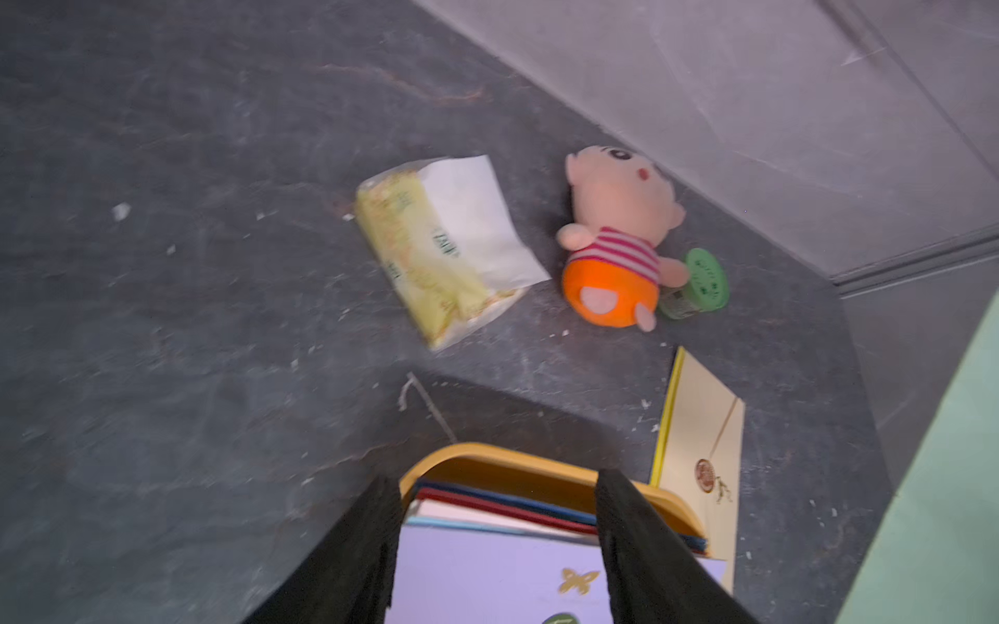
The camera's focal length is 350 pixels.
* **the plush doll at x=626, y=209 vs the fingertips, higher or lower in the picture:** Higher.
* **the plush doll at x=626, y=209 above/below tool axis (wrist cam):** Up 1 centimetre.
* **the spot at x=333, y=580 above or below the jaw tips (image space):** Below.
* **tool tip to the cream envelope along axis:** 20 centimetres.
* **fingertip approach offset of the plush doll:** 26 centimetres.
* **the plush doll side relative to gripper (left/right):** Right.
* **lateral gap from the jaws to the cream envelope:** Right 21 centimetres.
